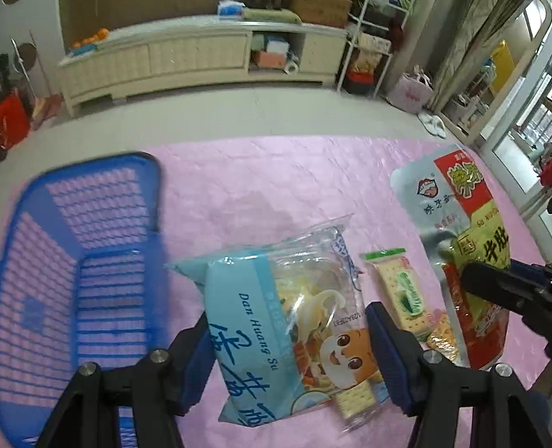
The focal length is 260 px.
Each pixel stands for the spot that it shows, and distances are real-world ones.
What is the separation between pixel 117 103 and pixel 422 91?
186.7cm

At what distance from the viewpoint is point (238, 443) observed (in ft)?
0.59

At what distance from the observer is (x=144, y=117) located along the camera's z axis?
1.12 metres

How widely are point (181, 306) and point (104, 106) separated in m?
1.49

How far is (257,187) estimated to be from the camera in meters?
0.36

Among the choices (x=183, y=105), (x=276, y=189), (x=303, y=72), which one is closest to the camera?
(x=276, y=189)

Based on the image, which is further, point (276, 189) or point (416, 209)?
point (276, 189)

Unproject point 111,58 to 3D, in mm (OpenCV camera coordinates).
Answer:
(-861, -851, 950)

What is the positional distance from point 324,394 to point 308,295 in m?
0.04

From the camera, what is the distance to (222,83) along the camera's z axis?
1.36m

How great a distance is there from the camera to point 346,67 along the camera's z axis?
53.99 inches

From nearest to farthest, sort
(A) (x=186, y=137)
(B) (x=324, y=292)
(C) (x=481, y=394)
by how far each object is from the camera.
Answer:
(C) (x=481, y=394) → (B) (x=324, y=292) → (A) (x=186, y=137)

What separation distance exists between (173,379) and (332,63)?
5.578 ft

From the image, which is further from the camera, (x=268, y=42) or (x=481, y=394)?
(x=268, y=42)

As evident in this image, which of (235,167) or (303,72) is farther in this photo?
(303,72)

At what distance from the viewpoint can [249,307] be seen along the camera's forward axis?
89mm

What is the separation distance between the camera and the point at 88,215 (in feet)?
0.76

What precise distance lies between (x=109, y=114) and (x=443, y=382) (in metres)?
1.57

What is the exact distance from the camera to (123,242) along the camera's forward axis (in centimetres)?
27.2

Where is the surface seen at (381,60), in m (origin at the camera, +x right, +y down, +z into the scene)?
(0.649, -1.058, 1.346)

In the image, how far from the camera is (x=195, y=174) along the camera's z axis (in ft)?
1.20

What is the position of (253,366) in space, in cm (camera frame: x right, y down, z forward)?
(-0.9, 5.1, 8.4)

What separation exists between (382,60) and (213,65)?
40.59 inches
